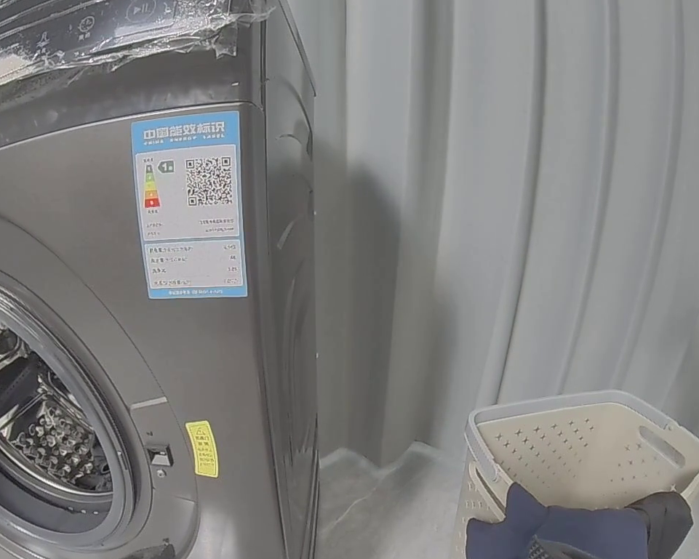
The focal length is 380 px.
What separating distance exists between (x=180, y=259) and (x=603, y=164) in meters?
0.82

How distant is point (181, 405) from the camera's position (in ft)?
0.82

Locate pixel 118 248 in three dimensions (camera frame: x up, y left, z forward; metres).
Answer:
(0.024, 0.146, 0.222)

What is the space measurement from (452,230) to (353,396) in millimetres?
454

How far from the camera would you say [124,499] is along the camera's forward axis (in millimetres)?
275

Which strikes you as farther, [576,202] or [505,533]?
[576,202]

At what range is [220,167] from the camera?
0.695 feet

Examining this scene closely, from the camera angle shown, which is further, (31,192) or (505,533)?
(505,533)

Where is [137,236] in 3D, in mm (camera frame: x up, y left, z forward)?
(31, 131, 220)

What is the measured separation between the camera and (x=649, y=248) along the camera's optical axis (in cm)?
75.9

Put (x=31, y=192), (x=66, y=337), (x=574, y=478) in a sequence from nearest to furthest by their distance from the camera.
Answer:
(x=31, y=192) < (x=66, y=337) < (x=574, y=478)

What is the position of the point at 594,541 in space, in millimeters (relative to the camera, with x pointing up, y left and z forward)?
(-267, -270, 297)

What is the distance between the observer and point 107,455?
10.41 inches

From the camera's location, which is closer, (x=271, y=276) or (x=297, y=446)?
(x=271, y=276)

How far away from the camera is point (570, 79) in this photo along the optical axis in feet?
2.33

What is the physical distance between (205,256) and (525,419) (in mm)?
571

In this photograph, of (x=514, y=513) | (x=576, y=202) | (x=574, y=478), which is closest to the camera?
(x=514, y=513)

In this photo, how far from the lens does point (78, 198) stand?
8.38 inches

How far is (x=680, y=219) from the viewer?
79.1cm

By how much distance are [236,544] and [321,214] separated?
606mm

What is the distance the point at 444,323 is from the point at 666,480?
22.22 inches

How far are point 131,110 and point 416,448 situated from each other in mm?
979

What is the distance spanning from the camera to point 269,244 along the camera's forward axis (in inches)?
9.52
